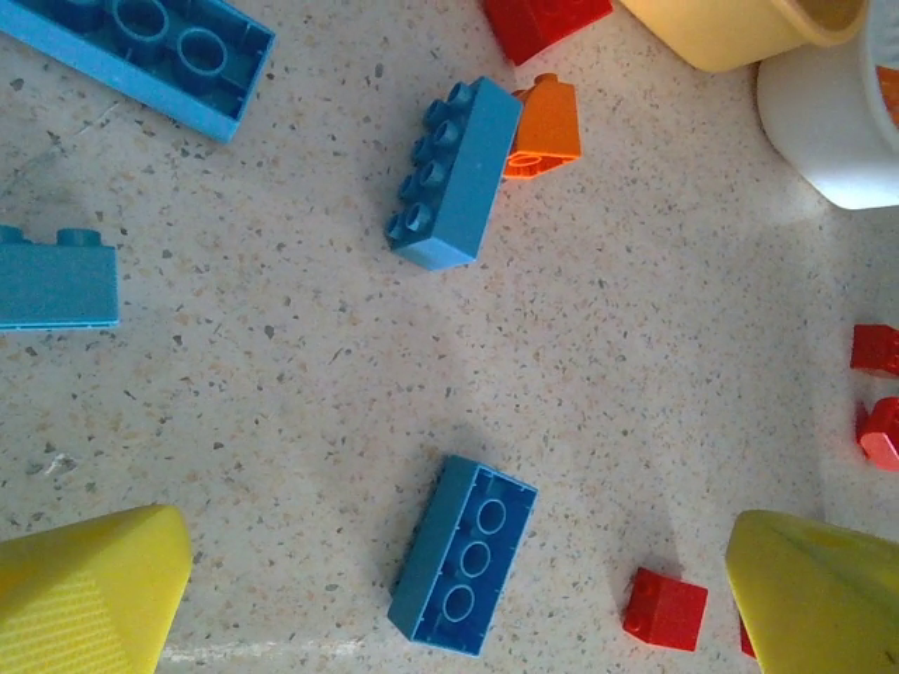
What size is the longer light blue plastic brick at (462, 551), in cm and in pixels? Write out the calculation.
Actual span ≈ 6.3 cm
Opposite edges: (428, 645), (493, 470)
Span in pixels = √((493 − 428)² + (645 − 470)²) = 187 px
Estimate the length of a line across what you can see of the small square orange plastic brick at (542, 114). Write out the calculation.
Actual span ≈ 3.8 cm
Opposite edges: (542, 75), (542, 173)
Span in pixels = 173 − 75 = 98 px
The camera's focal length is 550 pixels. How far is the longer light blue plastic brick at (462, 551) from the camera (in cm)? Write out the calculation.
Distance from the camera = focal length × actual span / span in pixels = 550 × 6.3 / 187 = 18.5 cm
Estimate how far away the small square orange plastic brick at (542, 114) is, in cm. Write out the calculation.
Distance from the camera = focal length × actual span / span in pixels = 550 × 3.8 / 98 = 21.3 cm
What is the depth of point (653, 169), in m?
0.281
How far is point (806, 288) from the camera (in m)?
0.359
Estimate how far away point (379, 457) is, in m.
0.202
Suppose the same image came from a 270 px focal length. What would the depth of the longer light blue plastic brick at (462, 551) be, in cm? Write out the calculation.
Distance from the camera = focal length × actual span / span in pixels = 270 × 6.3 / 187 = 9.1 cm
